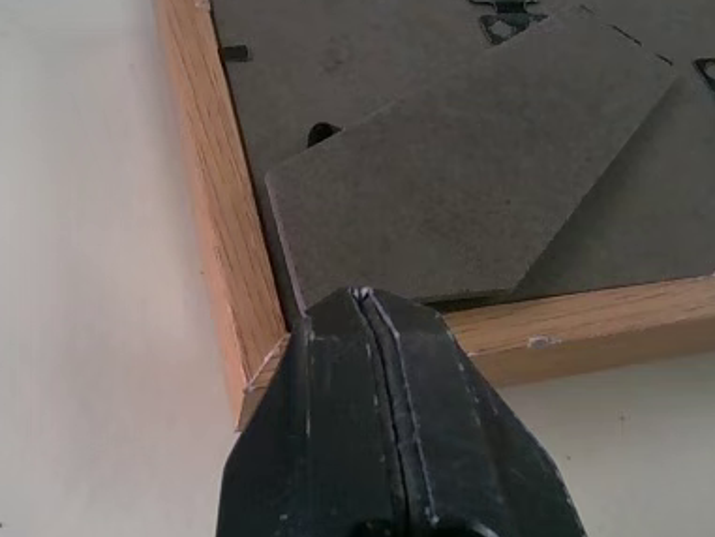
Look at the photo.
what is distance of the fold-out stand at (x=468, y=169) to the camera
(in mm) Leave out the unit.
151
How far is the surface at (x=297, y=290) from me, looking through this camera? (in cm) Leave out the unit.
13.0
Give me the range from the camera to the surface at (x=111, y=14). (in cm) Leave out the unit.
18.4
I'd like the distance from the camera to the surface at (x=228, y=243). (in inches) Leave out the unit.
5.3
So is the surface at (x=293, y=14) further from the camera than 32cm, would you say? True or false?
False.
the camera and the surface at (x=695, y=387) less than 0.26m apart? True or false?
True.
